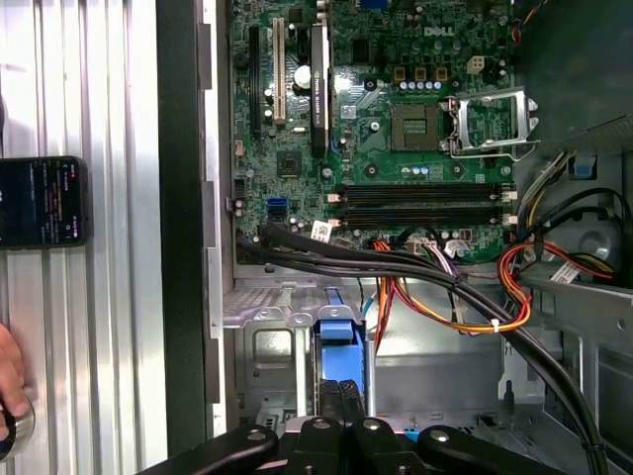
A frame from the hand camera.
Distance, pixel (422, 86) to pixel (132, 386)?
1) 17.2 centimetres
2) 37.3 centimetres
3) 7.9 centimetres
2
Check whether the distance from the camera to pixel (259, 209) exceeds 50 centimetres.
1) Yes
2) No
2
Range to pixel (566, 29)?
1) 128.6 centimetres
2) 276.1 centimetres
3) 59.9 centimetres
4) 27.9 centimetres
4
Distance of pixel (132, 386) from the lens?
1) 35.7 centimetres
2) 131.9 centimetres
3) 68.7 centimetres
1
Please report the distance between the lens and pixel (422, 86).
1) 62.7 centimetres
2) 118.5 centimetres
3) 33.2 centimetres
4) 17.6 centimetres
3
